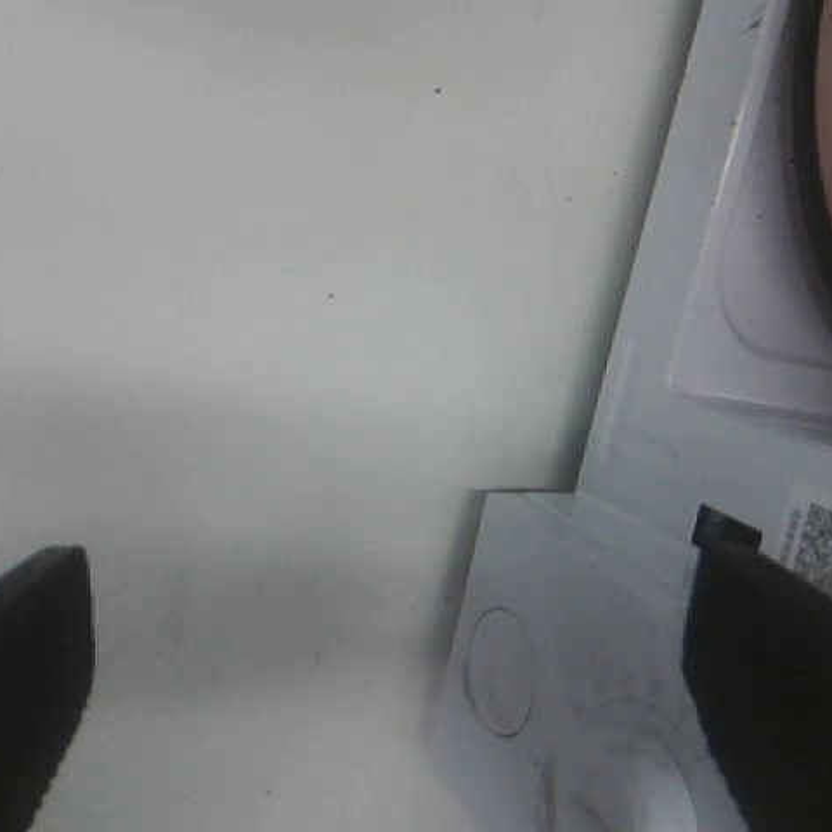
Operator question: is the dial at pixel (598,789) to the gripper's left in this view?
no

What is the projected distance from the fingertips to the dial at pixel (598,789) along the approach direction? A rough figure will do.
2 in

